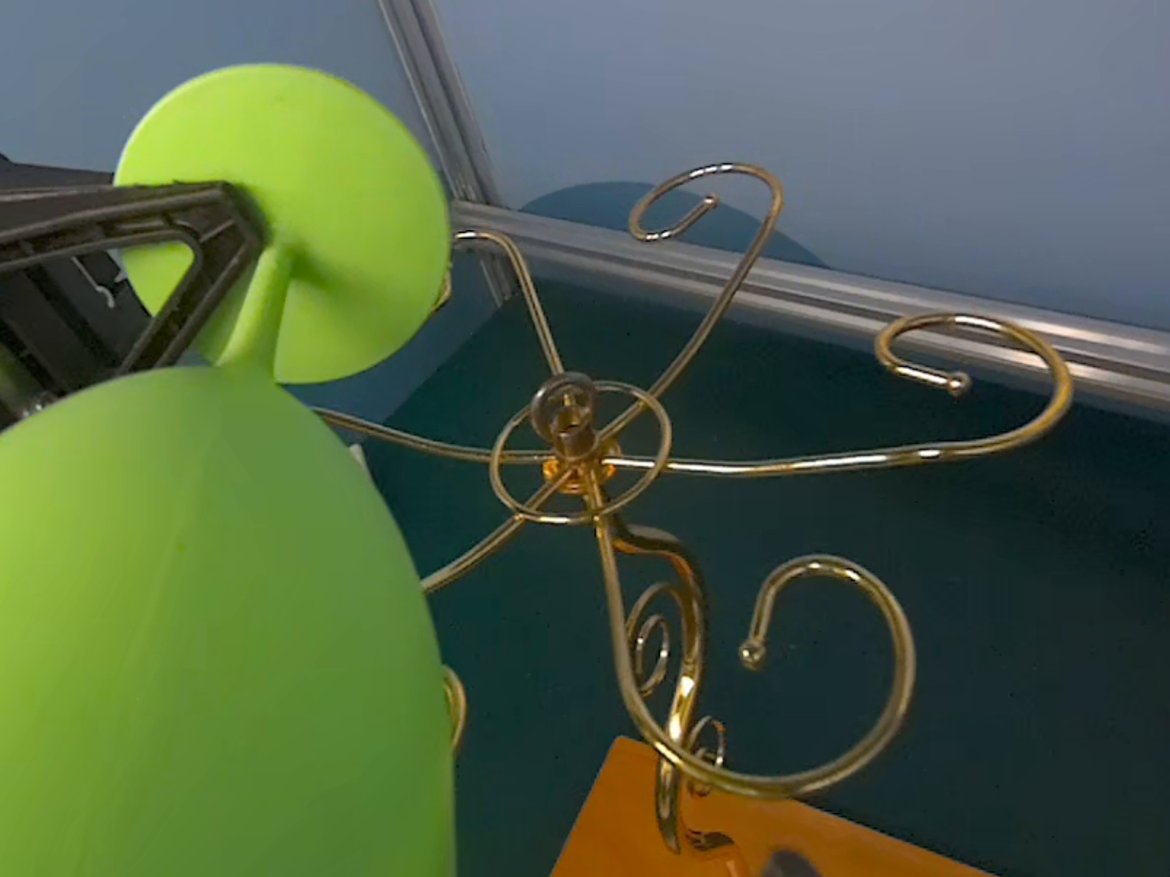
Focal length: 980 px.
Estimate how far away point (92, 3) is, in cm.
74.6
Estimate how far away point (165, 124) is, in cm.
21.3
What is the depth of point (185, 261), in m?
0.220
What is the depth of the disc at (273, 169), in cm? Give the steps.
Actual size ≈ 7.1 cm
Edges: (200, 78), (410, 339)
Size in the image = √((410 − 200)² + (339 − 78)²) = 335 px
Distance from the camera = focal length × actual size / size in the image = 980 × 7.1 / 335 = 20.8 cm
